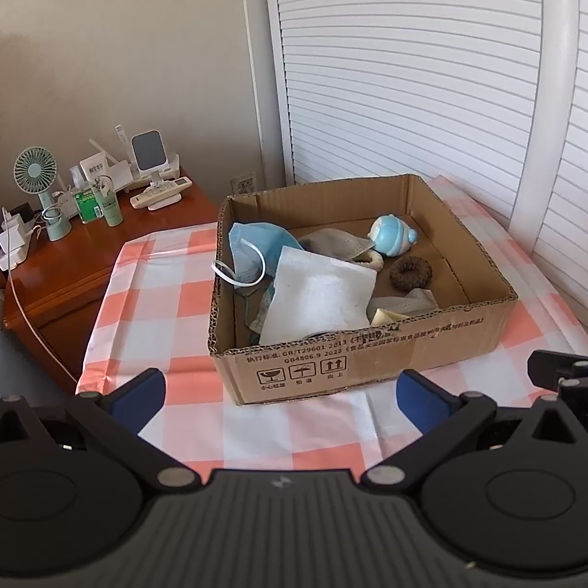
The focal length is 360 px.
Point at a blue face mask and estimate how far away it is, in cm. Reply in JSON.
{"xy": [256, 245], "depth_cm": 33.6}
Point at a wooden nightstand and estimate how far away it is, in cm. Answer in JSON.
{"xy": [63, 278], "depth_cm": 57.1}
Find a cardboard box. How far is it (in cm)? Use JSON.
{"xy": [480, 282], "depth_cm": 31.2}
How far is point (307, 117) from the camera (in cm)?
88.2
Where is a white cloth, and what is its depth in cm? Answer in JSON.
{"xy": [321, 293], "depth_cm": 32.3}
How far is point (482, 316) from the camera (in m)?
0.257
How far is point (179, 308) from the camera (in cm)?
40.3
